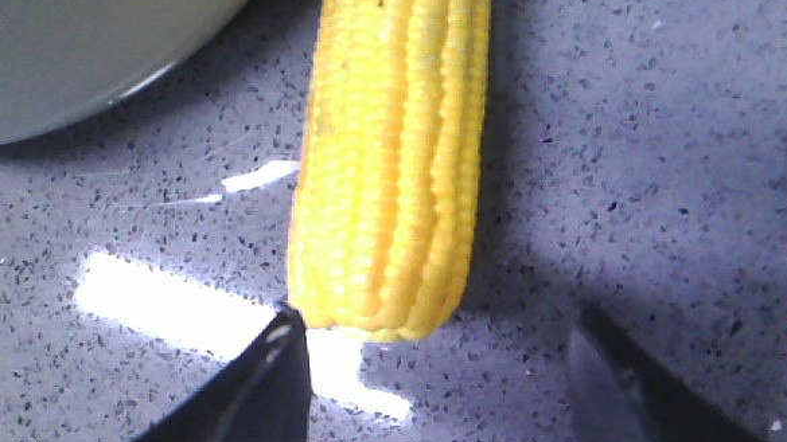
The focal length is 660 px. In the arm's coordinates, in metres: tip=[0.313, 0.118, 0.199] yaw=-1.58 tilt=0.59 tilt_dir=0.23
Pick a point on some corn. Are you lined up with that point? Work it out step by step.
Corn: pixel (386, 191)
Going straight down, the gripper lands at: (481, 335)
Offset right in the image ≈ -0.016 m
Offset up in the image ≈ 0.036 m
Image right, in the arm's axes = (cos(yaw), sin(yaw)) = (cos(-1.58), sin(-1.58)) = (-0.009, -1.000)
Image up, in the arm's axes = (-sin(yaw), cos(yaw)) = (1.000, -0.009)
Move = offset right × image right + offset up × image up = -0.016 × (-0.009, -1.000) + 0.036 × (1.000, -0.009) = (0.036, 0.016) m
New position = tip + move = (0.313, 0.118) + (0.036, 0.016) = (0.349, 0.134) m
Distance to move = √(0.036² + 0.016²) = 0.039 m
Lined up (within 0.02 m)? 0.039 ≥ 0.02, so no
